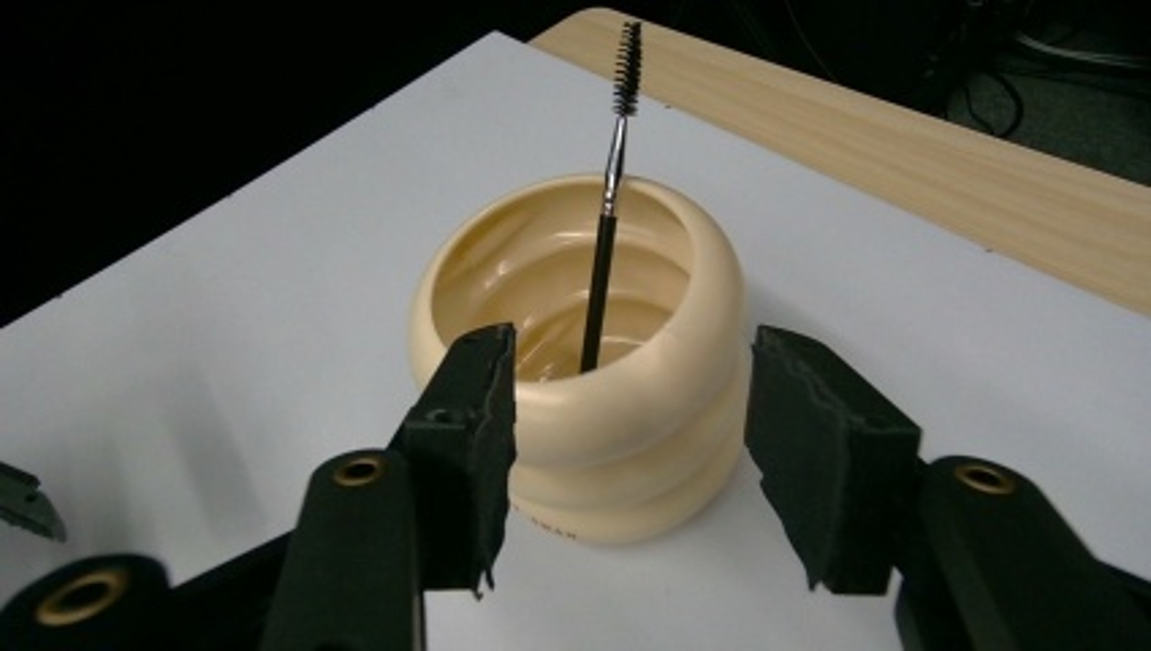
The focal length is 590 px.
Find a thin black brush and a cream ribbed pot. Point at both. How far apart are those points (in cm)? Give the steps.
Thin black brush: pixel (612, 204), depth ~ 18.1 cm
Cream ribbed pot: pixel (585, 394), depth ~ 15.0 cm
Offset across the image ~ 5.5 cm
Depth offset = 18.1 - 15.0 = 3.1 cm
Total distance = sqrt(offset across the image**2 + depth offset**2) = sqrt(5.5**2 + 3.1**2) = 6.3 cm
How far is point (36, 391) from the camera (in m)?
0.354
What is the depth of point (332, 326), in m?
0.329
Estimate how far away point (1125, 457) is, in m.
0.197
